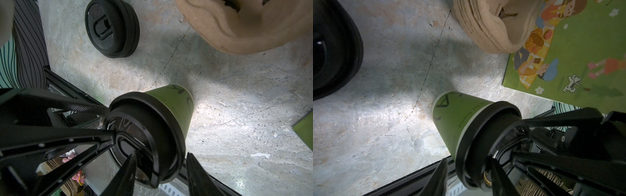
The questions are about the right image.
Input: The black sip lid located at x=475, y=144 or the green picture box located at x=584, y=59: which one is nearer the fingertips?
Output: black sip lid
